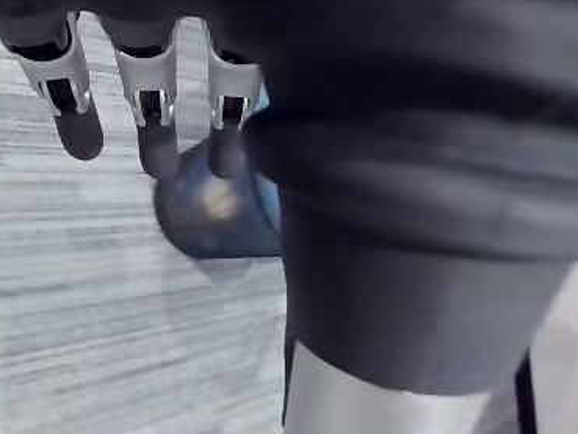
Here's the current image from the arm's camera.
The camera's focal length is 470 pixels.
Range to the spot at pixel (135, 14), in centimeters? About 8.9 cm.
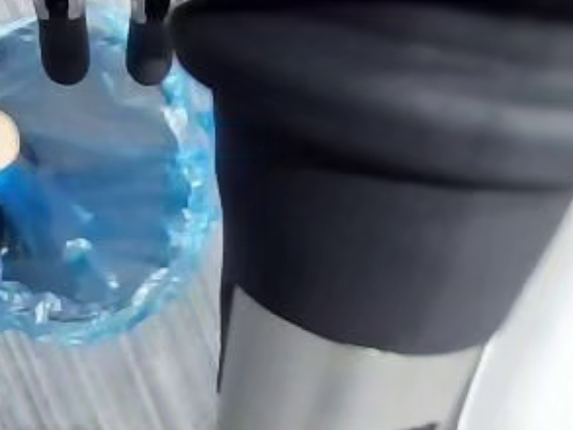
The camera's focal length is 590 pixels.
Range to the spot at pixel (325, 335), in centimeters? About 8.0 cm.
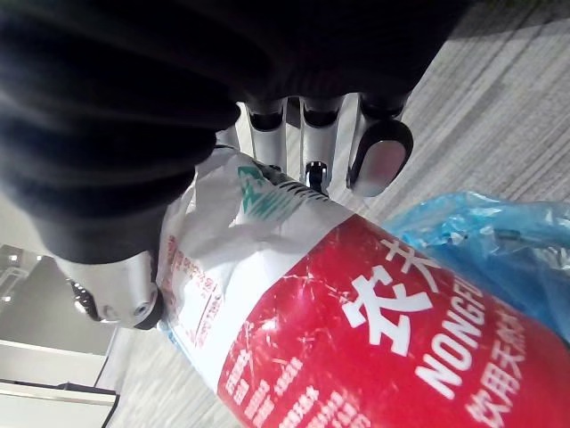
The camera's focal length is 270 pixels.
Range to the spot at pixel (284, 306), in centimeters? About 6.7 cm.
